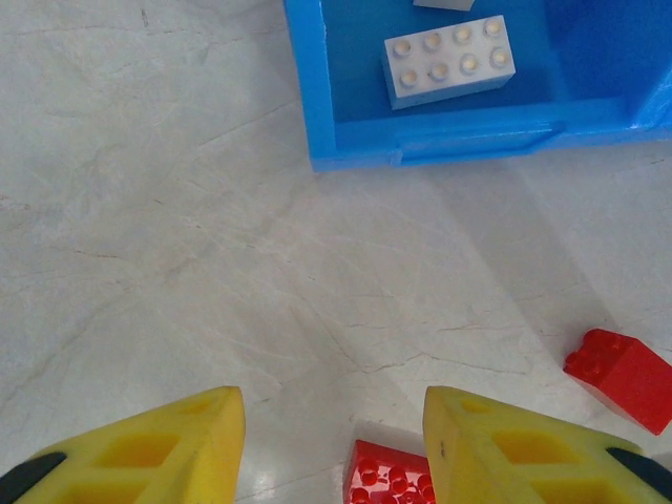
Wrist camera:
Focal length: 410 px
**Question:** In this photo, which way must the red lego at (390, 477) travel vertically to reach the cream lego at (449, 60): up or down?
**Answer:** Up.

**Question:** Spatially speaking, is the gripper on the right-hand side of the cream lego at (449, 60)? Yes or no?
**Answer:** No.

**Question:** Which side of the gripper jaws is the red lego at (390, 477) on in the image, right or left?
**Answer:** Right.

